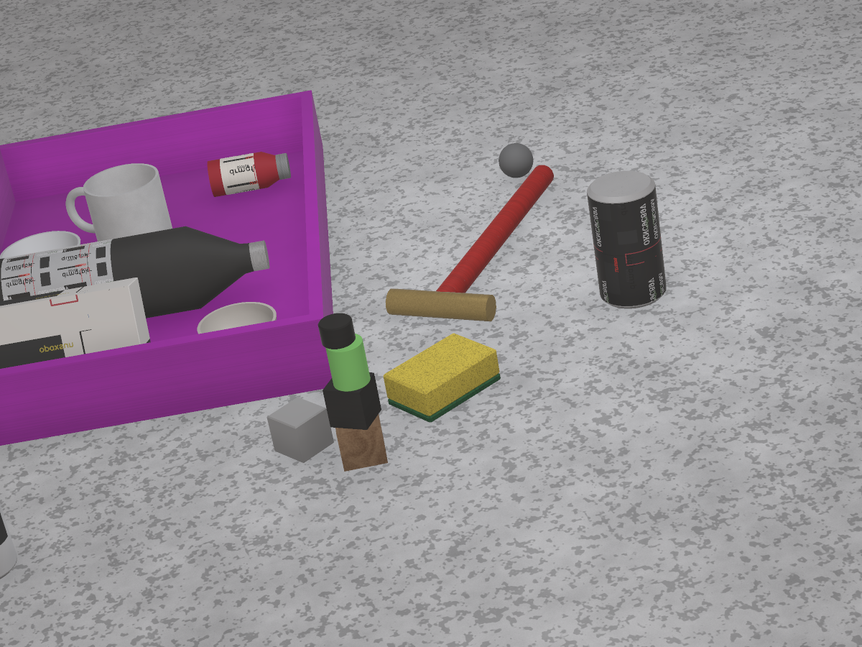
the cylinder near (x=349, y=366) range from camera ... 158 cm
deeper object, the block near (x=352, y=405) vs the bottle near (x=151, y=258) ... the bottle
the mug near (x=122, y=202) distance from lens ... 204 cm
distance from the mug near (x=122, y=202) to the block near (x=352, y=405) ... 56 cm
the point at (x=243, y=341) z-depth ... 173 cm
the point at (x=175, y=280) depth ... 189 cm
